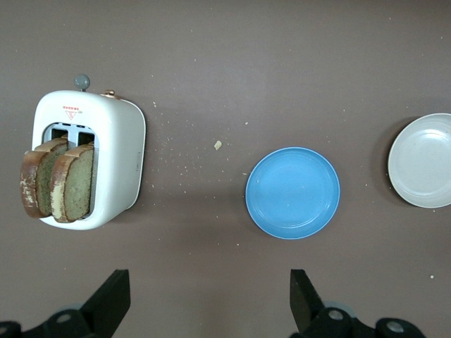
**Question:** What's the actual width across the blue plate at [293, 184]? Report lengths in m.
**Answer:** ~0.197 meters.

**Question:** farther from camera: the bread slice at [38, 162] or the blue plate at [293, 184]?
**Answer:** The blue plate.

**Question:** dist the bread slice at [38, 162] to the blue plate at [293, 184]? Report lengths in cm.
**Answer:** ~45.6 centimeters.

